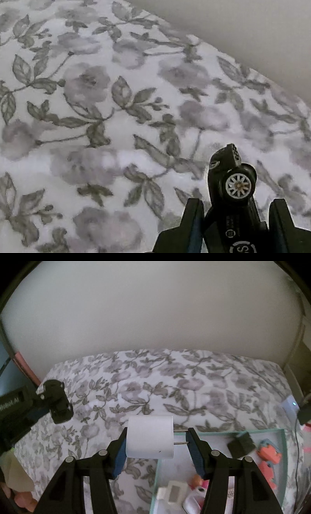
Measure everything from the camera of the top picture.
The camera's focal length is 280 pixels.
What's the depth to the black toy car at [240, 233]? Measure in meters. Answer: 0.099 m
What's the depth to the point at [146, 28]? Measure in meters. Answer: 0.443 m
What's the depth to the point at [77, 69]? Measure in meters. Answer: 0.366 m
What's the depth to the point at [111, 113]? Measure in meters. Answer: 0.337 m
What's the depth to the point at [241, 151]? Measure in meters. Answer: 0.336 m
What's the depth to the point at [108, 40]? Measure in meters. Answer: 0.408 m
